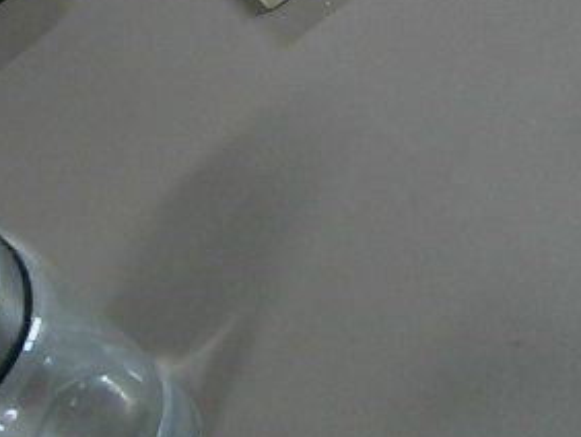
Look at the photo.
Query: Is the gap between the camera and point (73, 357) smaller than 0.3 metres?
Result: Yep.
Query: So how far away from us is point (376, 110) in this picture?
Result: Roughly 39.1 centimetres.
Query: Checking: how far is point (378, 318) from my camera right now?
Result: 35.5 centimetres from the camera.
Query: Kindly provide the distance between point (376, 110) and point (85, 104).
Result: Best guess: 12.8 centimetres.
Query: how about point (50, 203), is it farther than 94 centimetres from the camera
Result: Nope.
